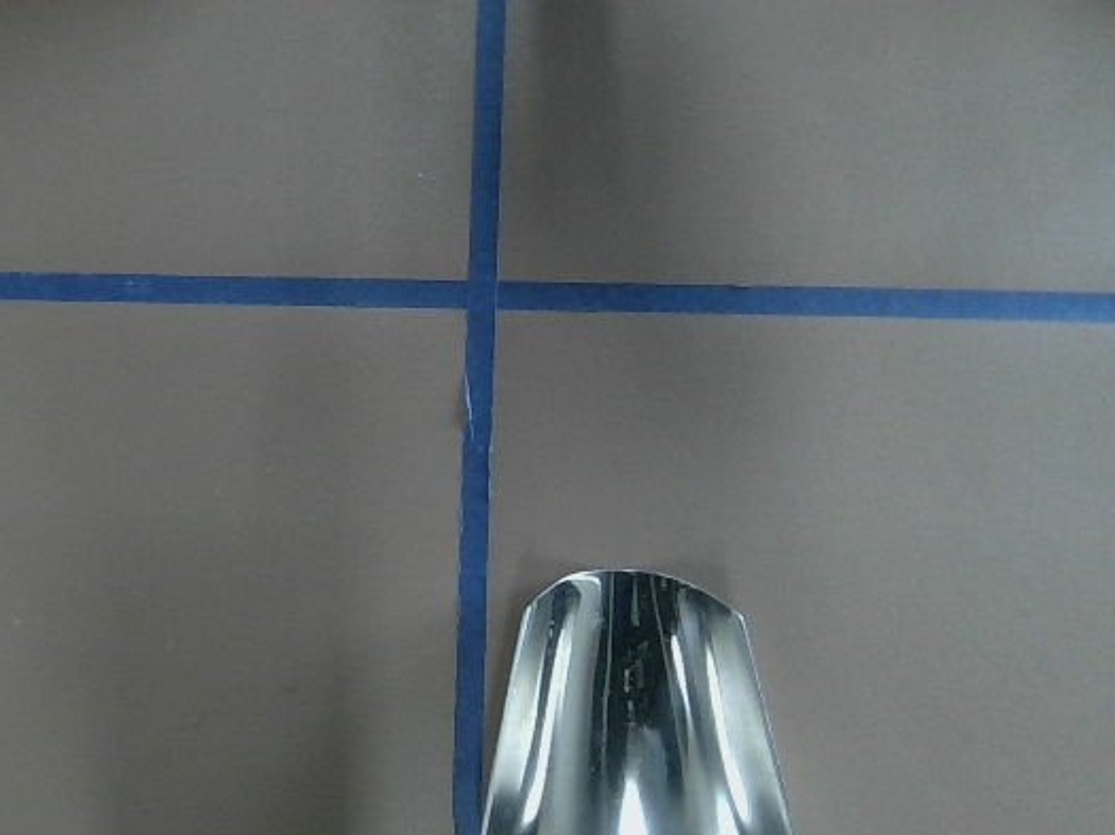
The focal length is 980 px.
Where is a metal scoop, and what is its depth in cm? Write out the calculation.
Position in the image: (638, 810)
Endpoints: (487, 795), (784, 795)
Size in the image = 784 − 487 = 297 px
True size ≈ 9.6 cm
Depth = focal length × true size / size in the image = 980 × 9.6 / 297 = 31.7 cm
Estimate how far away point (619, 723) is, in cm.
31.8
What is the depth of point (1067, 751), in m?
0.33
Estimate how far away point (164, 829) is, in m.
0.34
